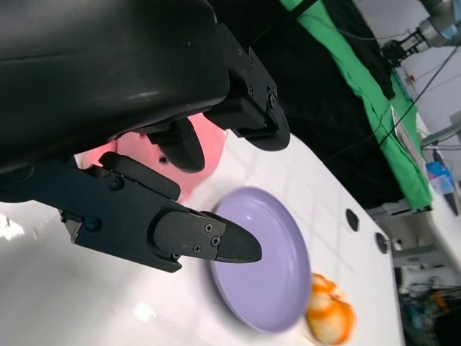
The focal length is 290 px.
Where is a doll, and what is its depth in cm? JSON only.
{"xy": [212, 154], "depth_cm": 32.8}
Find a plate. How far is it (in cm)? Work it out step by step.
Position in the image: (274, 267)
Opposite edges: (260, 189), (260, 331)
Apparent span = 331 - 189 = 142 px
Actual span: about 20.4 cm
Depth = focal length * actual span / apparent span = 290 * 20.4 / 142 = 41.7 cm
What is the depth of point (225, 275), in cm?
36.9
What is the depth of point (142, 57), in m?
0.066
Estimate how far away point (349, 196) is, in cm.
76.6
